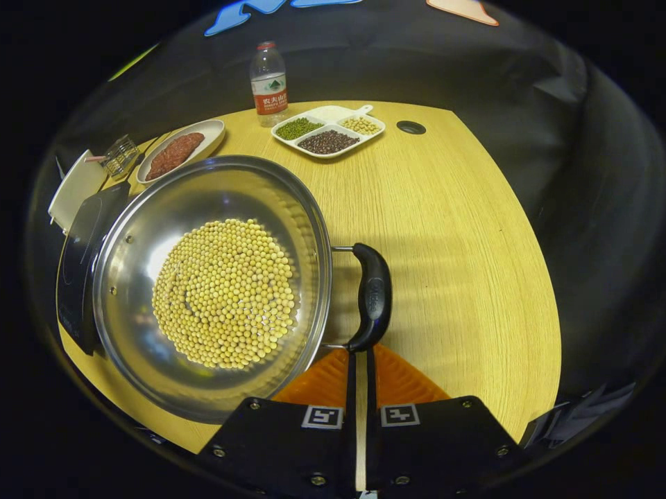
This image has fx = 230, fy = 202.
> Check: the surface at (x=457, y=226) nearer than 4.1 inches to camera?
No.
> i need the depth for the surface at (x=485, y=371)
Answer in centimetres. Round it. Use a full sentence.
The surface at (x=485, y=371) lies at roughly 14 centimetres from the camera.
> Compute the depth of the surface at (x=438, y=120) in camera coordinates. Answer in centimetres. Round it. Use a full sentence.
In this image, the depth of the surface at (x=438, y=120) is roughly 35 centimetres.
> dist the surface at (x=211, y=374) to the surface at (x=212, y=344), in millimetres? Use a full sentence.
The surface at (x=211, y=374) and the surface at (x=212, y=344) are 33 millimetres apart.
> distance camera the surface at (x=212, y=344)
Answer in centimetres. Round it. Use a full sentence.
The z-distance from the camera to the surface at (x=212, y=344) is 16 centimetres.
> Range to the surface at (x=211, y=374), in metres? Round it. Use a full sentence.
The surface at (x=211, y=374) has a depth from the camera of 0.15 metres.
